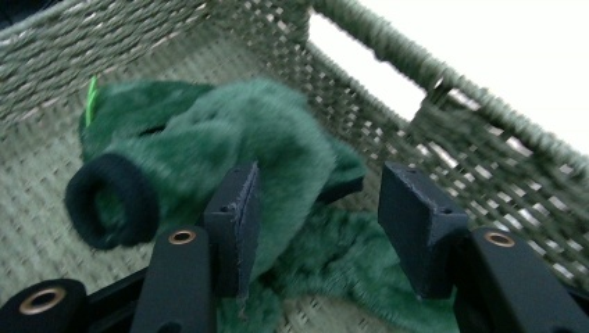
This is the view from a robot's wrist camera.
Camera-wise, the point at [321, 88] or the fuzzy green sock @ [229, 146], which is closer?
fuzzy green sock @ [229, 146]
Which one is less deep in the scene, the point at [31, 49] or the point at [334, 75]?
point at [334, 75]
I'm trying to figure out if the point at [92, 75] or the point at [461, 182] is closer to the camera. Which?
point at [461, 182]
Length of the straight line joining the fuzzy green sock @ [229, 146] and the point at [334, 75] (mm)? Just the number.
102
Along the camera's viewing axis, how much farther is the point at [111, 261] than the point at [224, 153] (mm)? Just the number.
87
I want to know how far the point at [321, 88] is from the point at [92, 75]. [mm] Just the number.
206
